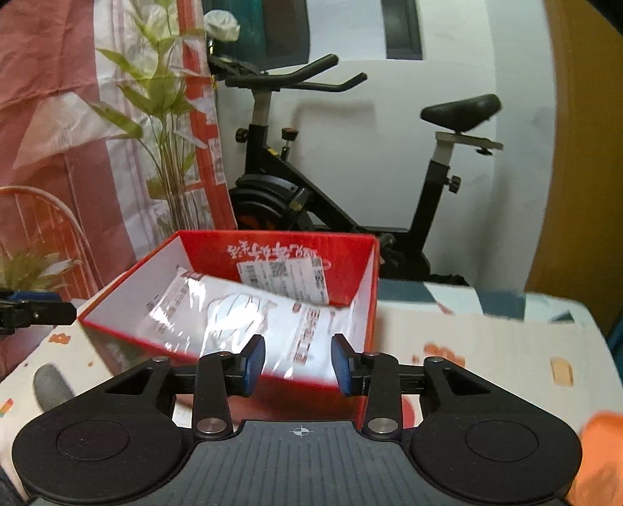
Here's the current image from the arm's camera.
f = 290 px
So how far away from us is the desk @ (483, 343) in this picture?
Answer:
13.4 inches.
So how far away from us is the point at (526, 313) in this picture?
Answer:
14.7 inches.
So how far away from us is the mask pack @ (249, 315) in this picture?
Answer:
14.2 inches.
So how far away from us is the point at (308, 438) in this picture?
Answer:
2.1 inches.
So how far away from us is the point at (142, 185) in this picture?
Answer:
24.1 inches.
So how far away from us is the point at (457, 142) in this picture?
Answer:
26.1 inches.
